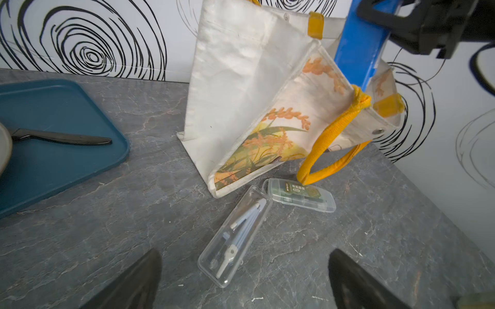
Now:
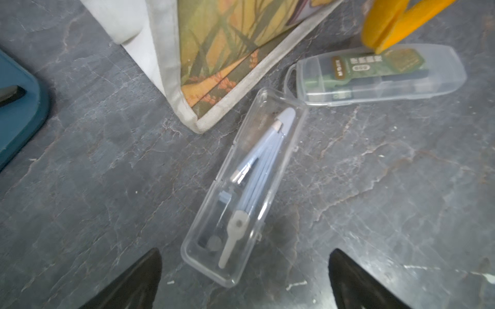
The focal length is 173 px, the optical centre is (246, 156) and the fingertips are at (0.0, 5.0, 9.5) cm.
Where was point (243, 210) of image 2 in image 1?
[235, 245]
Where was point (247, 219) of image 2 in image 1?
[236, 251]
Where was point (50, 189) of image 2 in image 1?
[109, 205]
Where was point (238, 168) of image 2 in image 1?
[236, 221]
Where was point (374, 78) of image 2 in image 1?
[301, 196]
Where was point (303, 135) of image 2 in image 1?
[268, 214]
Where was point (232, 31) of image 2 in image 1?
[249, 160]
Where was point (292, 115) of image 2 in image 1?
[264, 202]
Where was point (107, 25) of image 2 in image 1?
[186, 131]
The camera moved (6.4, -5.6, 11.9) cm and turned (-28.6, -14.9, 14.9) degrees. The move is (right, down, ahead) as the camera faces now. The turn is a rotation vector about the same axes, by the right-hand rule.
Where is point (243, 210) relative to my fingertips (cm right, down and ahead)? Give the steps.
In image 1: (235, 245)
Lens distortion: small, but non-square pixels can throw off triangulation
Estimated depth ≈ 12.9 cm
Right of the camera ≈ -0.2 cm
Down from the camera ≈ 3.8 cm
From the fingertips = (right, down, depth) - fingertips = (-0.2, 3.8, 12.9) - (0.0, 5.0, 9.5) = (-0.2, -1.2, 3.4) cm
Between the fingers? no
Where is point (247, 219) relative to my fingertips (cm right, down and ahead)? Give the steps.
In image 1: (236, 251)
Lens distortion: small
With the camera's turn undone = (236, 251) rotated by (28.6, 14.9, -14.9) degrees = (292, 152)
Parallax in y = 152 - 219 = -67 px
Pixels from centre = 152 - 156 = -4 px
Depth = (focal length × move down - pixels from centre × move ahead) / parallax = (173 × (-5.6) - (-4) × 11.9) / (-67) = (-968.8 - (-47.6)) / (-67) = -921.2 / (-67) = 13.7 cm
Right of the camera ≈ 0.1 cm
Down from the camera ≈ 4.7 cm
From the fingertips = (right, down, depth) - fingertips = (0.1, 4.7, 13.7) - (0.0, 5.0, 9.5) = (0.1, -0.3, 4.2) cm
Between the fingers? no
